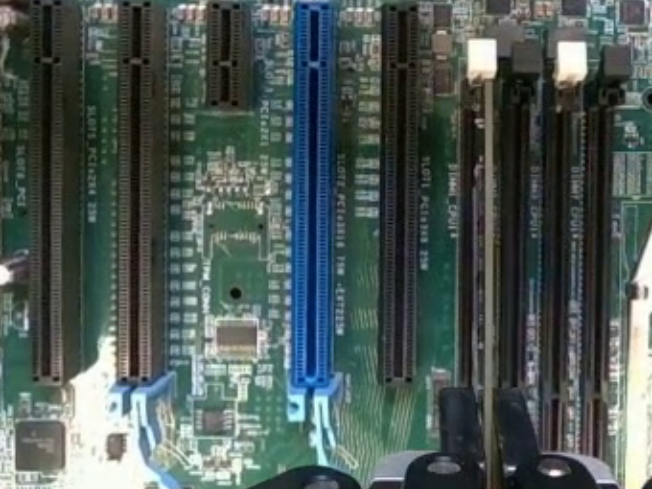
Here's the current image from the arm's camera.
Q: From the white latch at (482, 60), how far is the spot at pixel (461, 200), in mm? Number only.
A: 36
Q: For the log: distance between the spot at pixel (43, 290) and the spot at pixel (39, 259), in mm? Number only.
A: 7
Q: Guess how far the white latch at (482, 60) is from the lens. Use mm. Number only.
A: 163
Q: Give me the range from the camera to the spot at pixel (129, 33). Use mm. Number only.
A: 180
Q: Based on this photo, what's the distance between the spot at pixel (530, 257) and the spot at pixel (129, 33), in mm? Number only.
A: 110
Q: What's the z-distance of the spot at pixel (587, 50) from the camera, in mm? Number only.
A: 177
Q: depth of the spot at pixel (43, 290)
Use mm. Number only.
A: 188
